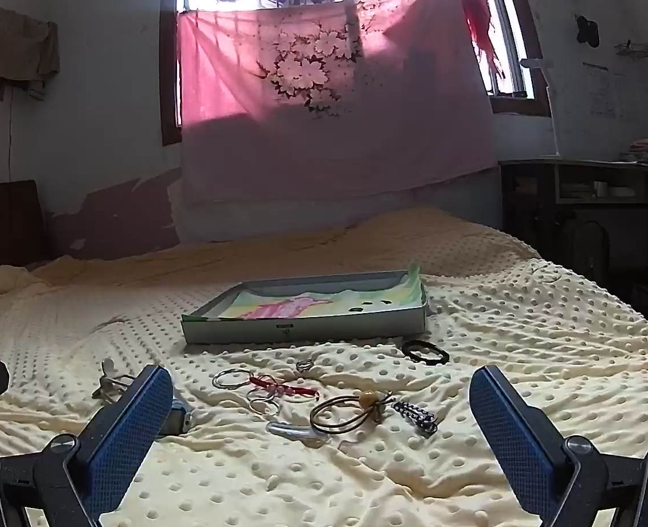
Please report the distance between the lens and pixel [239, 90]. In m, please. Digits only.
1.323
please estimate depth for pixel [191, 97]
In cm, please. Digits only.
133.6
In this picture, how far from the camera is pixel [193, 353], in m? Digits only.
0.439
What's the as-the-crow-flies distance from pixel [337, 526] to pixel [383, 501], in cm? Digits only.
3.5
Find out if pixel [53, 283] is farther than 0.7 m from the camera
Yes.
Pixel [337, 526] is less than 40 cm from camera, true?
Yes.
